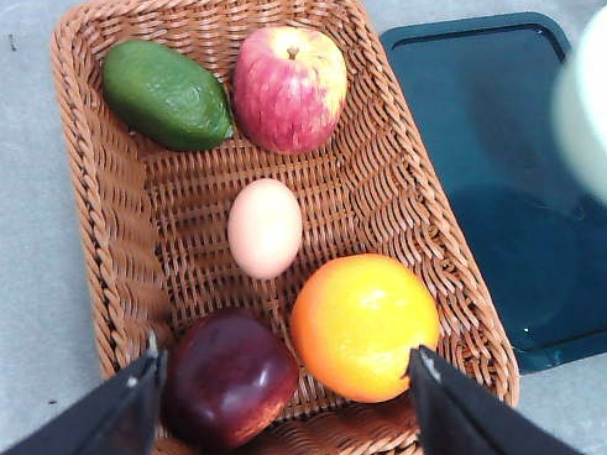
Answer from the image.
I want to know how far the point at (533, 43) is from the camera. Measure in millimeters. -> I'd estimate 466 millimeters.
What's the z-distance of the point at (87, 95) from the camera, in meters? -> About 0.326 meters from the camera.
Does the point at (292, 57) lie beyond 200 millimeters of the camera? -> Yes.
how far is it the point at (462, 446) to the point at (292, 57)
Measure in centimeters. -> The distance is about 27.0 centimeters.
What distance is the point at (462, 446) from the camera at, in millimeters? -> 96 millimeters.
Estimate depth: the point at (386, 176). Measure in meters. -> The depth is 0.348 meters.
